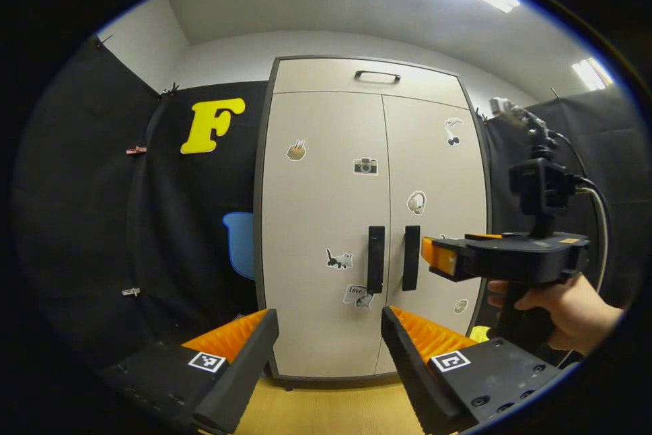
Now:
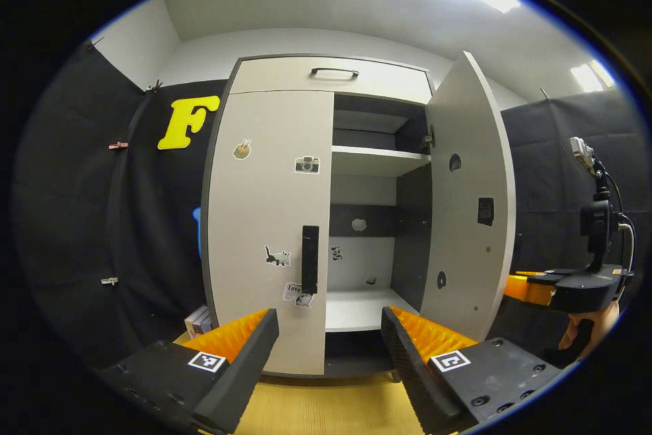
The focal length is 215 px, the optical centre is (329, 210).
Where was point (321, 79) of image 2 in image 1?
[366, 82]
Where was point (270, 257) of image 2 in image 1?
[331, 260]
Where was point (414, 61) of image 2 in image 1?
[429, 63]
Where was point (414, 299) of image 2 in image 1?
hidden
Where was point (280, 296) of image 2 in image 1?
[341, 299]
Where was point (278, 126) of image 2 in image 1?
[332, 127]
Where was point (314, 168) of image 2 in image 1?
[372, 169]
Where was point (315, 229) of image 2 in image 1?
[381, 229]
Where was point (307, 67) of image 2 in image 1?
[350, 69]
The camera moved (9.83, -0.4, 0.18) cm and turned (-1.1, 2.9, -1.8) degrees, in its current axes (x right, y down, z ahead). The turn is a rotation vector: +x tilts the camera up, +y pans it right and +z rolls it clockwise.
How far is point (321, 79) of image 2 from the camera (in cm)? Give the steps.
In image 1: (366, 82)
Lens distortion: too large to triangulate
Depth ≈ 43.1 cm
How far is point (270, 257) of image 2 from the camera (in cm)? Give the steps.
In image 1: (331, 260)
Lens distortion: too large to triangulate
Depth ≈ 40.9 cm
